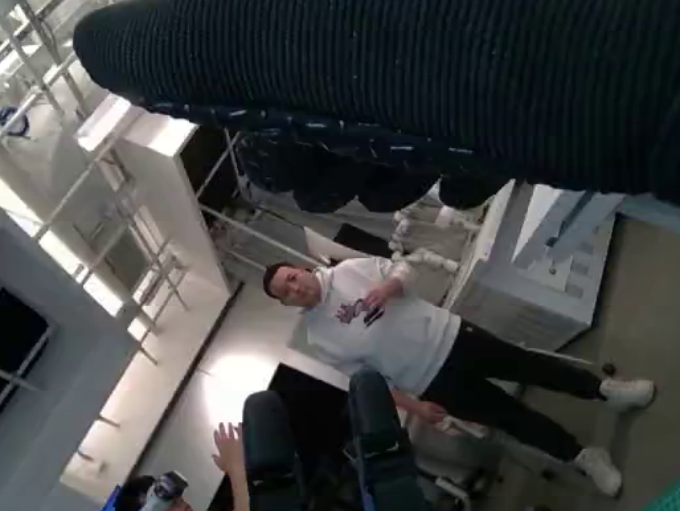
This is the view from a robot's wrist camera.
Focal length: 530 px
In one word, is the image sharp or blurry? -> Blurry
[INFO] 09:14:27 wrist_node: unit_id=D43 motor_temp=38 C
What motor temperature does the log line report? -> 38 C
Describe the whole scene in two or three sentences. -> The tilted view shows an indoor workspace with metal frames, pale surfaces and a large dark ribbed object across the top. A person in a white hoodie, black trousers and white shoes stands near the middle, and someone else's hand and head are partly visible at the lower left. Two dark gripper fingers reach up from the bottom edge.
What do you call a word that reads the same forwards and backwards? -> A palindrome
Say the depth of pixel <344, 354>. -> 159.1 centimeters.
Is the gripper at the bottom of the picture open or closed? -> The gripper is open, with a gap between its two dark fingers.
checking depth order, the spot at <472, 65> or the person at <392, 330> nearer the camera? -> The spot at <472, 65>.
